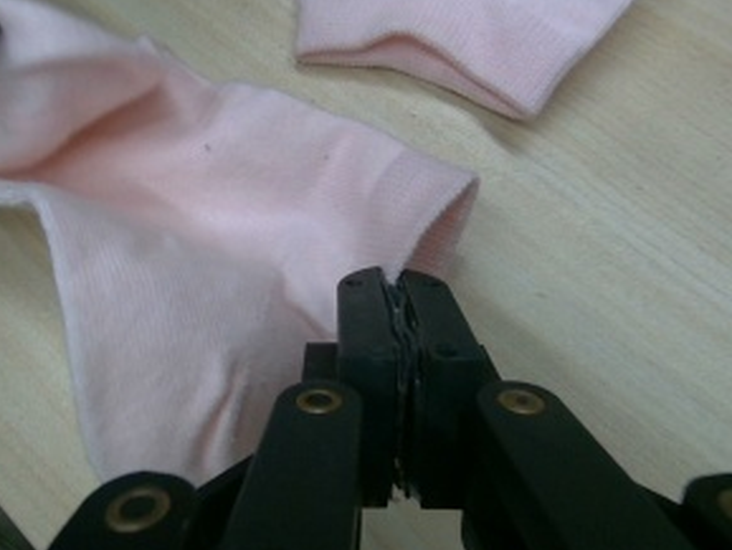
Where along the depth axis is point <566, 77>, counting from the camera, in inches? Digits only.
5

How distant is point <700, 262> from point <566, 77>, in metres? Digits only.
0.05

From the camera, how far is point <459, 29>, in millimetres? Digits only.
129

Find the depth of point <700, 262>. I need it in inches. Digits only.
5

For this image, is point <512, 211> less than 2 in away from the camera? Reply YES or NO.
NO

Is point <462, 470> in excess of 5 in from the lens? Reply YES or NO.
NO

